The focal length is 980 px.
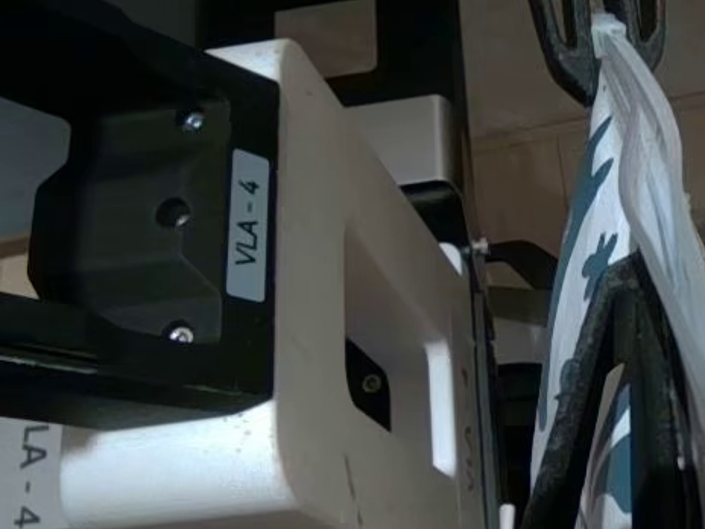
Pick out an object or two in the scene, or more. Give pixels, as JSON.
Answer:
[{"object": "zip strip", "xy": [673, 271]}]

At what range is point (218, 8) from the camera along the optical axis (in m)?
0.63

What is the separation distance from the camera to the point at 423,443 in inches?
17.02

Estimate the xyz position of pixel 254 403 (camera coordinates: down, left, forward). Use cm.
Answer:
(3.3, 2.2, 24.9)

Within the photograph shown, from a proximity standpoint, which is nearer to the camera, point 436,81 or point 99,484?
point 99,484

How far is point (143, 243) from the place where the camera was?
259 mm

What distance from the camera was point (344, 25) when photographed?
587 millimetres

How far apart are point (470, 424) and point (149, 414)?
234mm

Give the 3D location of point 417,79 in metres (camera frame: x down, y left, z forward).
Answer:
(-0.102, -0.037, 0.550)

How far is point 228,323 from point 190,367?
0.01m

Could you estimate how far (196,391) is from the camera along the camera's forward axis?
24.2 cm

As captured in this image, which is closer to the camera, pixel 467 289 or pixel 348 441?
pixel 348 441

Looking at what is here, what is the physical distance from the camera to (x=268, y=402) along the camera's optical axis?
0.822ft

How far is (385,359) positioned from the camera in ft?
1.43

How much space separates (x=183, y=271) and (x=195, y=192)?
21 millimetres

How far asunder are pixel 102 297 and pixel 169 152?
41 millimetres

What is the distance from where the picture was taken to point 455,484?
41.6 centimetres
